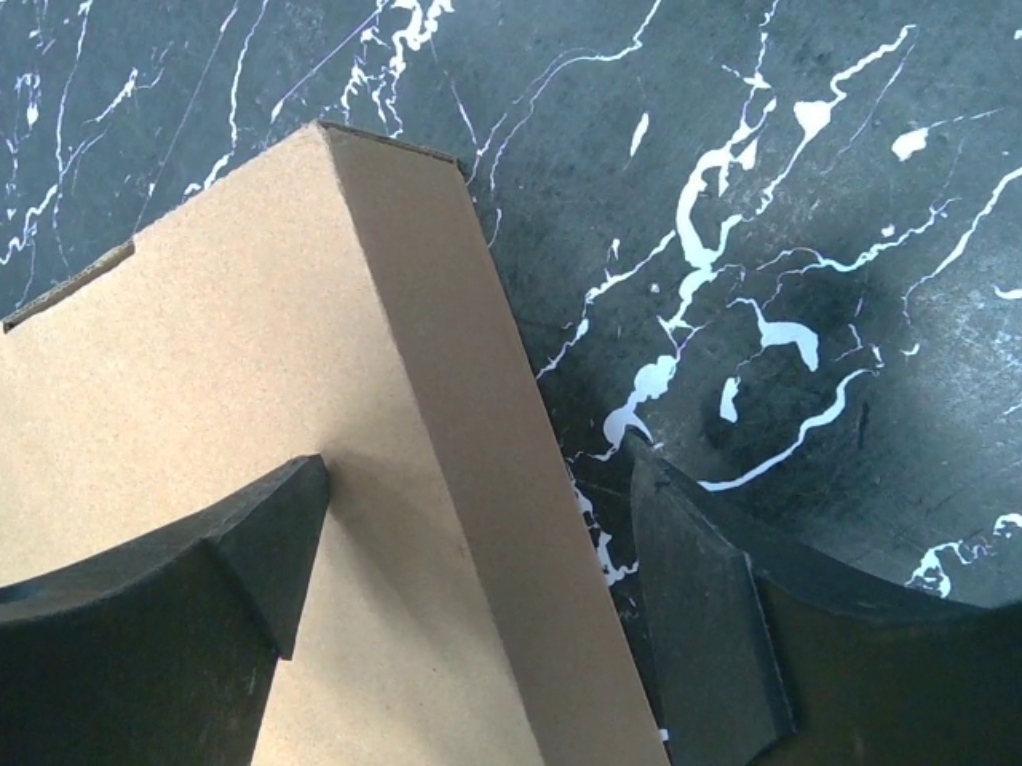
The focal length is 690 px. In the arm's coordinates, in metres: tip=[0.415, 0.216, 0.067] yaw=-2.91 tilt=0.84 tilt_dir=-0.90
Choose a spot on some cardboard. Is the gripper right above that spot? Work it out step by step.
Cardboard: pixel (291, 327)
Spot straight below the gripper: (474, 471)
Error right in the image ≈ -0.036 m
Error up in the image ≈ 0.031 m
Image right, in the arm's axes = (cos(yaw), sin(yaw)) = (cos(-2.91), sin(-2.91)) = (-0.973, -0.230)
Image up, in the arm's axes = (-sin(yaw), cos(yaw)) = (0.230, -0.973)
Move = error right × image right + error up × image up = -0.036 × (-0.973, -0.230) + 0.031 × (0.230, -0.973) = (0.042, -0.022) m
Target = tip + move = (0.415, 0.216) + (0.042, -0.022) = (0.457, 0.194) m
Length of the move = √(0.042² + (-0.022)²) = 0.047 m
Lined up (within 0.02 m)? 0.047 ≥ 0.02, so no
